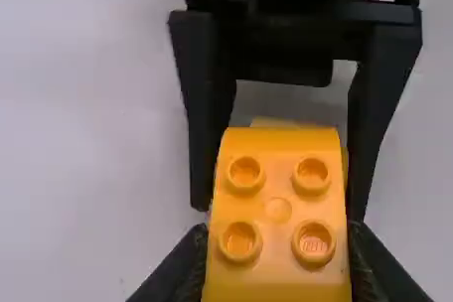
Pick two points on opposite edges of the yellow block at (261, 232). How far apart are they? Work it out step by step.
Real size ≈ 3.1 cm
Endpoints: (210, 232), (346, 232)
Size in the image = 346 − 210 = 136 px
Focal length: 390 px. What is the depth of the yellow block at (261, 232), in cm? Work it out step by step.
Distance from the camera = focal length × real size ÷ size in the image = 390 × 3.1 ÷ 136 = 8.9 cm
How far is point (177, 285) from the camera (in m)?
0.07
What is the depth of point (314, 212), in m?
0.09
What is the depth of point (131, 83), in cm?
23.3
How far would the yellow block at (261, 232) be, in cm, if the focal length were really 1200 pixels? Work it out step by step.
Distance from the camera = focal length × real size ÷ size in the image = 1200 × 3.1 ÷ 136 = 27.4 cm
